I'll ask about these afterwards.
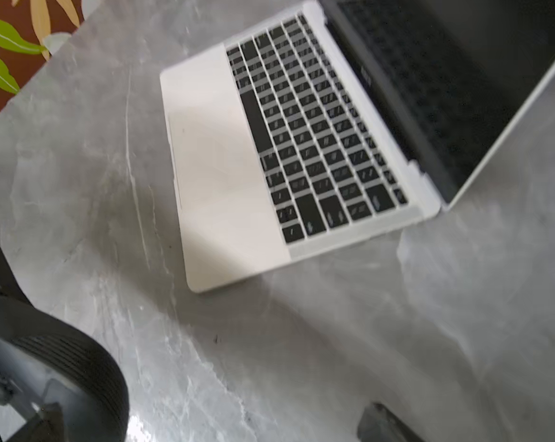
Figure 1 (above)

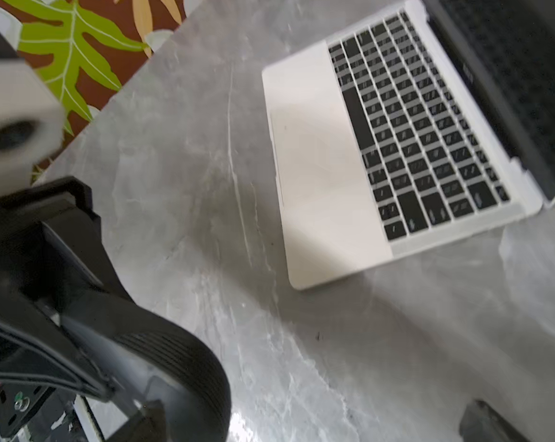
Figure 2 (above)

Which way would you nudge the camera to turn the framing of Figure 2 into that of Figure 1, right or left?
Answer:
right
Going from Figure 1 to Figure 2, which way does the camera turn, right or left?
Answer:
left
